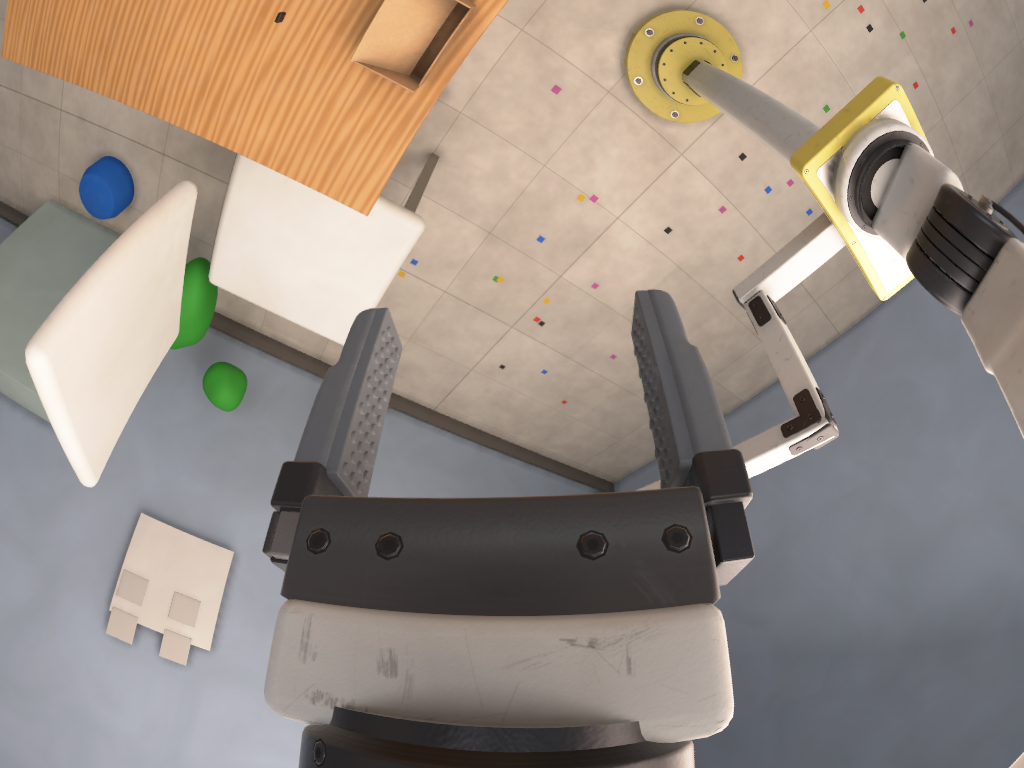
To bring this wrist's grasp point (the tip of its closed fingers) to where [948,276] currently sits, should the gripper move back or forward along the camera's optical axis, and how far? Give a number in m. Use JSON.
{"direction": "forward", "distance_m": 0.112}

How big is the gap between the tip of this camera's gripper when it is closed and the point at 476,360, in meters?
1.91

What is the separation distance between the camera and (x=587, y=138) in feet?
4.16

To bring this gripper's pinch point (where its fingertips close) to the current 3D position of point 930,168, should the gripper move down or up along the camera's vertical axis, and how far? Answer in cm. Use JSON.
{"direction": "up", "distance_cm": 18.0}

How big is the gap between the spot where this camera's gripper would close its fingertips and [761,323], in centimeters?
45.3

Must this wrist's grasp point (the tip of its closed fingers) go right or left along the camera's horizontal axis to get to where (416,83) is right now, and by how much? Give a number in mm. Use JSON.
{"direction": "left", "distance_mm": 132}

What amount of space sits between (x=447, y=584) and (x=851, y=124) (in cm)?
50.5

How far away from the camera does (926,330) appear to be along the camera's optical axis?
1406mm

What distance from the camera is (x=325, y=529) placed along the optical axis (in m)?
0.07

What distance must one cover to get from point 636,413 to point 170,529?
2.16 meters

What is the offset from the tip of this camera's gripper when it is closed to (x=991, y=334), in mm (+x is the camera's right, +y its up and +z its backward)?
(359, 18, -74)

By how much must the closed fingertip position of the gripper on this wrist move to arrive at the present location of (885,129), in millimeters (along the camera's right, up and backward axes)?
(355, 223, -152)

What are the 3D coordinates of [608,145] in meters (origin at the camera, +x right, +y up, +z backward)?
(0.304, 0.752, -1.281)

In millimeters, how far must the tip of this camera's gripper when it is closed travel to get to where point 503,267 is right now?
1582

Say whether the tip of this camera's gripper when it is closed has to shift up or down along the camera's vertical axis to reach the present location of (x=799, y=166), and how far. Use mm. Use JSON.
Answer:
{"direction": "up", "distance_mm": 200}

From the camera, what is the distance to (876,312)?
65.64 inches

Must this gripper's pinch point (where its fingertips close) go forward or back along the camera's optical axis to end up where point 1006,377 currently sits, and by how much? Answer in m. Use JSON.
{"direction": "forward", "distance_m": 0.055}

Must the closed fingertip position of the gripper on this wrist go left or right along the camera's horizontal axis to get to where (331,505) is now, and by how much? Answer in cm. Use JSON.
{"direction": "left", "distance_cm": 3.1}

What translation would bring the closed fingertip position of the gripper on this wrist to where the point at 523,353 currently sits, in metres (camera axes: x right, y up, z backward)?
(0.050, 0.115, -1.864)

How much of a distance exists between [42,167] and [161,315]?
1.65m
